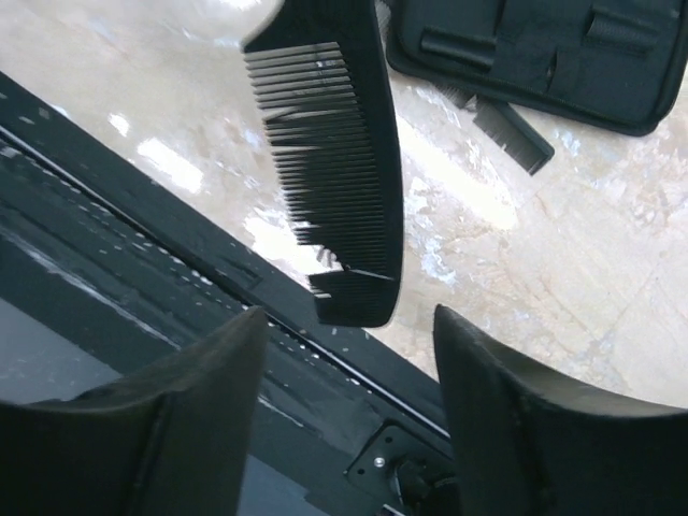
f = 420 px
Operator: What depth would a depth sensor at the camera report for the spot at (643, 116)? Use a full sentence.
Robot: From the lens, the spot at (643, 116) is about 319 mm away.
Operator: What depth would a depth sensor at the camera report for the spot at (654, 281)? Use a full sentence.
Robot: From the lens, the spot at (654, 281) is about 371 mm away.
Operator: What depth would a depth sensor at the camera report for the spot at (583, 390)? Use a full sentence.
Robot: From the lens, the spot at (583, 390) is about 77 mm away.
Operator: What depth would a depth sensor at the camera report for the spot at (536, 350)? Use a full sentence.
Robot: From the lens, the spot at (536, 350) is about 380 mm away.
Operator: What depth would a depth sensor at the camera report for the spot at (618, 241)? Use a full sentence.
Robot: From the lens, the spot at (618, 241) is about 361 mm away.
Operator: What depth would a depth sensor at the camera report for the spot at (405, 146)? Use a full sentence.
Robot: From the lens, the spot at (405, 146) is about 334 mm away.
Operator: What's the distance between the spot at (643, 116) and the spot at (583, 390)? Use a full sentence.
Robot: The Euclidean distance from the spot at (643, 116) to the spot at (583, 390) measures 331 mm.
